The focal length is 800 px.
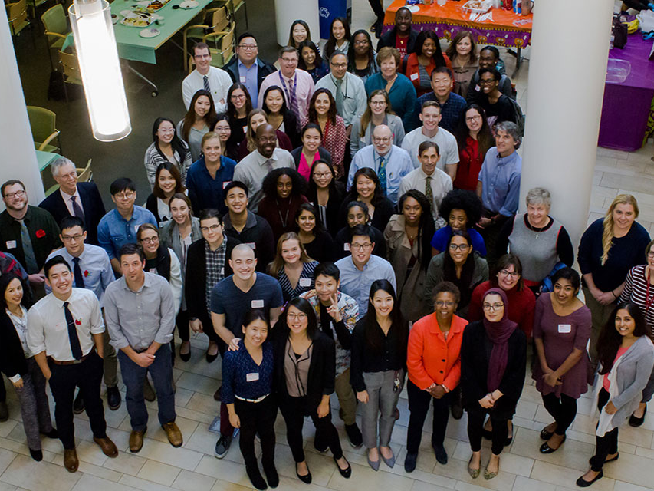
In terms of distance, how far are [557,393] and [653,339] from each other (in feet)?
2.37

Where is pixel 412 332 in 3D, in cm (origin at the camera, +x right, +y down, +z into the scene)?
(53, 54, 499)

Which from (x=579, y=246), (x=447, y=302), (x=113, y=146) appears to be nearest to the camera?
(x=447, y=302)

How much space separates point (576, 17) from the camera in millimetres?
5285

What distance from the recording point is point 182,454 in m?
5.73

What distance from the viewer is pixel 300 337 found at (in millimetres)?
4925

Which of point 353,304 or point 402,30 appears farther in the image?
point 402,30

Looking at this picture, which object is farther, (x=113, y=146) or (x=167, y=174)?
(x=113, y=146)

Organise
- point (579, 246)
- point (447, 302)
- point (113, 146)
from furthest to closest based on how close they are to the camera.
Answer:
point (113, 146) > point (579, 246) > point (447, 302)

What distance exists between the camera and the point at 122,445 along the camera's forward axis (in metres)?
5.81

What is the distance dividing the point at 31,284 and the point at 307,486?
8.28 ft

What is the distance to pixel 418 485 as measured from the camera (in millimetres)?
5428

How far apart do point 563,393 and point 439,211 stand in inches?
61.4

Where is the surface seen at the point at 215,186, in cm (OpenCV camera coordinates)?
(-91, -49, 657)

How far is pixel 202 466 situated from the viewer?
18.5ft

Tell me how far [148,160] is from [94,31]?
13.5 feet

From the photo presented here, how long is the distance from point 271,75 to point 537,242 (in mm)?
3334

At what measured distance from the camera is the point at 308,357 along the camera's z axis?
4956 millimetres

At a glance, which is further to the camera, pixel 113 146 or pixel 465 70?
pixel 113 146

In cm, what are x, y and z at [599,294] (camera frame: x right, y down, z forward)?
(194, 35, 569)

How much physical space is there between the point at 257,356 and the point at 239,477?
3.71 feet

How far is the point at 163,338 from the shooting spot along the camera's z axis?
17.8ft

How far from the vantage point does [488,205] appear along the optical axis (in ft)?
21.7
